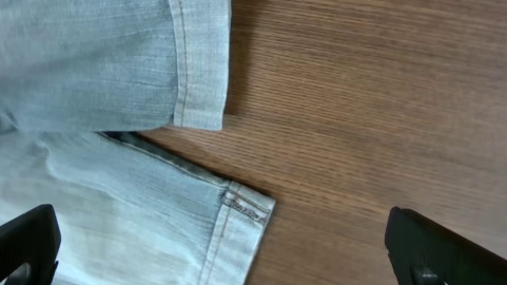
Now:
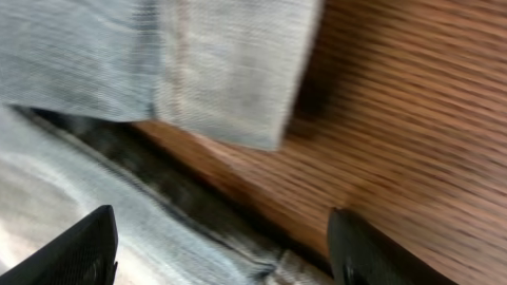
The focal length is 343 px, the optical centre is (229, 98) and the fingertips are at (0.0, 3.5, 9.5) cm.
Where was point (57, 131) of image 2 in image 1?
[122, 143]
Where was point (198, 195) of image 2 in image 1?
[191, 165]
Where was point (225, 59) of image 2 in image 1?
[201, 91]
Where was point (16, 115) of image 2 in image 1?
[99, 139]
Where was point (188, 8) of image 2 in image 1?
[191, 79]
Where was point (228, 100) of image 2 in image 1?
[202, 106]
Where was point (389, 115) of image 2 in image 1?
[268, 109]
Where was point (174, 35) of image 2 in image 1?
[183, 86]
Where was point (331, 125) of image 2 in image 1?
[247, 119]
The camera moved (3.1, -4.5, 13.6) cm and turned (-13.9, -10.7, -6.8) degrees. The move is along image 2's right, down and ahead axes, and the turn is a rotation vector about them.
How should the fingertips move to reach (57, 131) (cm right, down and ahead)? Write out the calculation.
Match in image 1: (122, 143)
Lens distortion: small
Corrected for the turn = (122, 143) rotated by (13.9, 10.7, 6.8) degrees = (190, 50)
Parallax in x = 190 - 57 = 133 px
Pixels from centre = 190 - 229 = -39 px
Depth = (focal length · move right - pixels from centre · move ahead) / parallax = (343 · 3.1 - (-39) · 13.6) / 133 = (1063.3 - (-530.4)) / 133 = 1593.7 / 133 = 12.0 cm
Right of the camera = (x - centre x) · depth / focal length = (57 - 229) · 12.0 / 343 = -6.0 cm
Down from the camera = (y - centre y) · depth / focal length = (131 - 98) · 12.0 / 343 = 1.2 cm
From the fingertips = (right, down, depth) - fingertips = (-6.0, 1.2, 12.0) - (0.0, 3.5, 9.5) = (-6.0, -2.3, 2.5) cm
Is that point where the fingertips would close? no
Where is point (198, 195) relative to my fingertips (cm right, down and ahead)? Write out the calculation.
Match in image 1: (191, 165)
Lens distortion: small
Corrected for the turn = (191, 165) rotated by (13.9, 10.7, 6.8) degrees = (253, 80)
Parallax in y = 80 - 195 = -115 px
Pixels from centre = 80 - 98 = -18 px
Depth = (focal length · move down - pixels from centre · move ahead) / parallax = (343 · (-4.5) - (-18) · 13.6) / (-115) = (-1543.5 - (-244.8)) / (-115) = -1298.7 / (-115) = 11.3 cm
Right of the camera = (x - centre x) · depth / focal length = (198 - 229) · 11.3 / 343 = -1.0 cm
Down from the camera = (y - centre y) · depth / focal length = (195 - 98) · 11.3 / 343 = 3.2 cm
From the fingertips = (right, down, depth) - fingertips = (-1.0, 3.2, 11.3) - (0.0, 3.5, 9.5) = (-1.0, -0.3, 1.8) cm
Is that point where the fingertips would close? no
